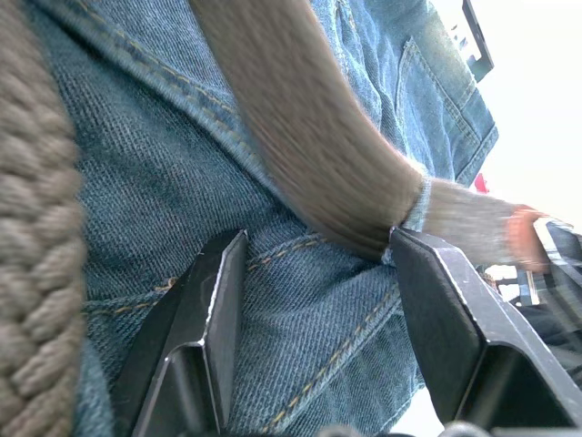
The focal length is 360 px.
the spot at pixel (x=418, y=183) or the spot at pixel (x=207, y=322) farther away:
the spot at pixel (x=418, y=183)
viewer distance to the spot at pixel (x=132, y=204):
8.0 cm
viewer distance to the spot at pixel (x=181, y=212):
8.8 cm
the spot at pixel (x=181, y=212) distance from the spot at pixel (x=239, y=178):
1.9 cm
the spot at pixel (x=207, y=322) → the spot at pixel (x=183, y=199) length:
3.5 cm
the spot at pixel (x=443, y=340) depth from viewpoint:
6.9 cm
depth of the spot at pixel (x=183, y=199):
8.8 cm
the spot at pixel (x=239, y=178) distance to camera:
9.8 cm
